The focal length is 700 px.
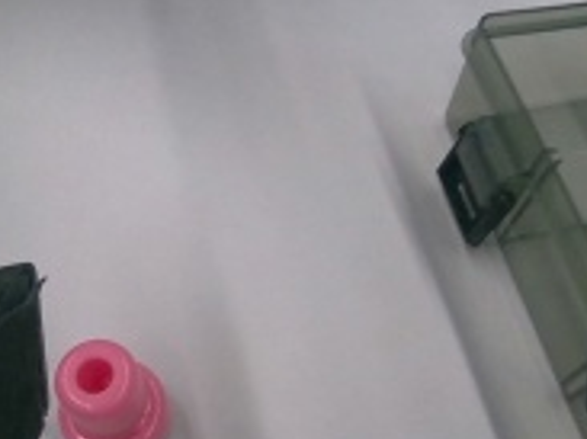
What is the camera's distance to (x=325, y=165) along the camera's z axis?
0.220m

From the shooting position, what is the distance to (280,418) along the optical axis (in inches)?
6.99

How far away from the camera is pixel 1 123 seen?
219mm

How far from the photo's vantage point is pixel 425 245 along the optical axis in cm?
20.8

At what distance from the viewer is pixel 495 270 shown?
20.5 cm

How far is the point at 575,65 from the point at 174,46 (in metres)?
0.130

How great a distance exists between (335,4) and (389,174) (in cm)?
7.5

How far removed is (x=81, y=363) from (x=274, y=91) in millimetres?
123

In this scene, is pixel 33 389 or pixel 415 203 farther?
pixel 415 203

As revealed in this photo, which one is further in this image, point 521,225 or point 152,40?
point 152,40

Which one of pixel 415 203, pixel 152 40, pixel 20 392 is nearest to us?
pixel 20 392

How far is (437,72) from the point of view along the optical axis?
244 mm

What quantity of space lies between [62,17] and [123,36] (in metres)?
0.024

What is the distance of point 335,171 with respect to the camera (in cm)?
21.9

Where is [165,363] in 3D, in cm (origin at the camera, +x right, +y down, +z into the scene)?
(-3.4, 3.8, 18.2)

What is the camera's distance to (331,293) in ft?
0.647

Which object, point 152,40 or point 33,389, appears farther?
point 152,40

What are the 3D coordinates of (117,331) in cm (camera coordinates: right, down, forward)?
(-4.8, 3.1, 18.6)

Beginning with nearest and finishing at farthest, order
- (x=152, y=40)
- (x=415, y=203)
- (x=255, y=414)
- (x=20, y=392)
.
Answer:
(x=20, y=392), (x=255, y=414), (x=415, y=203), (x=152, y=40)

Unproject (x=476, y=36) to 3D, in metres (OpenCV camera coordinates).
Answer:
(0.049, -0.050, 0.196)

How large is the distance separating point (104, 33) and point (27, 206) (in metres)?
0.073

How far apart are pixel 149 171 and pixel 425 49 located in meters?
0.106

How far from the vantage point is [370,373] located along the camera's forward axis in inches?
7.32
